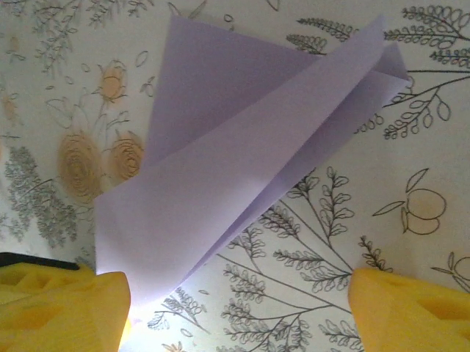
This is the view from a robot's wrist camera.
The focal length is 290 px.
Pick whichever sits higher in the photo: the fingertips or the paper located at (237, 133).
The paper located at (237, 133) is higher in the photo.

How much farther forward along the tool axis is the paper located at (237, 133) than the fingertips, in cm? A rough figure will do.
The gripper's remaining advance to be level with the paper located at (237, 133) is 2 centimetres.

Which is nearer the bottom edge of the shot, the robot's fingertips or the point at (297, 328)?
The point at (297, 328) is nearer the bottom of the shot than the robot's fingertips.

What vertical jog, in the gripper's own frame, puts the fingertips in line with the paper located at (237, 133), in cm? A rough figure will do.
For the arm to point straight at the paper located at (237, 133), its up/down shift in the end effector's frame is 4 centimetres up.

